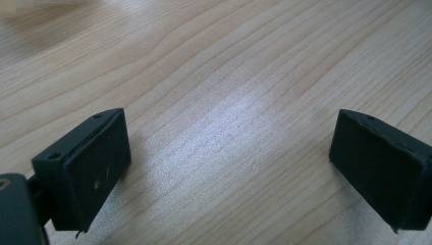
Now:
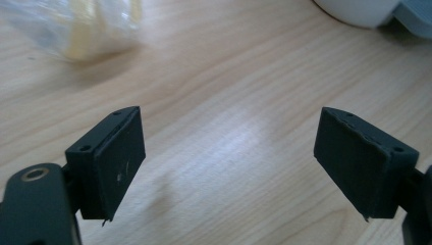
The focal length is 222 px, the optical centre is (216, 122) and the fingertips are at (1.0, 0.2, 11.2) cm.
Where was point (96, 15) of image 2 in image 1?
out of view
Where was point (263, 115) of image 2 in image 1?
[268, 72]
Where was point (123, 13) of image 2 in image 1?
out of view
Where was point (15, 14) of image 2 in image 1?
out of view
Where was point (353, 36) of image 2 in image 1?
out of view
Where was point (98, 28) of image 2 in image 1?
out of view
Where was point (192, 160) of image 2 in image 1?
[178, 138]
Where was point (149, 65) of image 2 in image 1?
[114, 20]
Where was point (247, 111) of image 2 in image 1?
[247, 68]
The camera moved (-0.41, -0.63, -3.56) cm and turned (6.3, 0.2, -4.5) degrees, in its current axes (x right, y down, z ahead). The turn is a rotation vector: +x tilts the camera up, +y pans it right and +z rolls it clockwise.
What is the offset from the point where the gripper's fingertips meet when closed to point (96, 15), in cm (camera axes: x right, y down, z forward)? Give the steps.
Same point in image 1: out of view, so can't triangulate
Estimated depth: about 13.8 cm
Right of the camera = (x - centre x) * depth / focal length = (96 - 216) * 13.8 / 222 = -7.5 cm
Down from the camera = (y - centre y) * depth / focal length = (15 - 122) * 13.8 / 222 = -6.7 cm
From the fingertips = (right, down, depth) - fingertips = (-7.5, -6.7, 13.8) - (1.0, 0.2, 11.2) = (-8.5, -6.9, 2.6) cm
Between the fingers? no
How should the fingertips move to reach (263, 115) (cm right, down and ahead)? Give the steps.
Same point in image 1: (268, 72)
Lens distortion: small
With the camera's turn undone = (268, 72) rotated by (-6.3, -0.2, 4.5) degrees = (269, 101)
Shift in y = 101 - 115 = -14 px
Pixels from centre = 101 - 122 = -21 px
Depth = (focal length * move down - pixels from centre * move ahead) / shift = (222 * (-0.63) - (-21) * (-3.56)) / (-14) = (-139.86 - 74.76) / (-14) = -214.62 / (-14) = 15.3 cm
Right of the camera = (x - centre x) * depth / focal length = (263 - 216) * 15.3 / 222 = 3.2 cm
Down from the camera = (y - centre y) * depth / focal length = (115 - 122) * 15.3 / 222 = -0.5 cm
From the fingertips = (right, down, depth) - fingertips = (3.2, -0.5, 15.3) - (1.0, 0.2, 11.2) = (2.2, -0.7, 4.1) cm
Between the fingers? no
